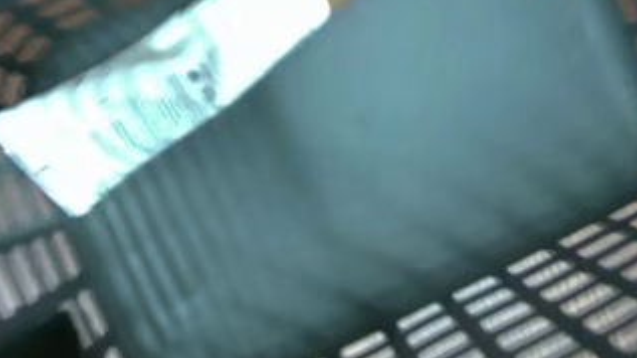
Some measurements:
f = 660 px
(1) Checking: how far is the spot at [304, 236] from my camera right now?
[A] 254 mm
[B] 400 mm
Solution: B
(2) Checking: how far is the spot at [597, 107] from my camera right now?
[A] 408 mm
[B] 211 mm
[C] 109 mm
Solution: A
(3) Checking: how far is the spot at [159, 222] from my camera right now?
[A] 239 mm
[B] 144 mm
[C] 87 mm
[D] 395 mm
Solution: D
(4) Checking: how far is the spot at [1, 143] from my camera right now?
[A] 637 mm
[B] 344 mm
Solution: B
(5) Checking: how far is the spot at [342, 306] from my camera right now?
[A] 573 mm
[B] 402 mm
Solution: B
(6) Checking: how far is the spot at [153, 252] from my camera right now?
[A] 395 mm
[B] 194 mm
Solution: A
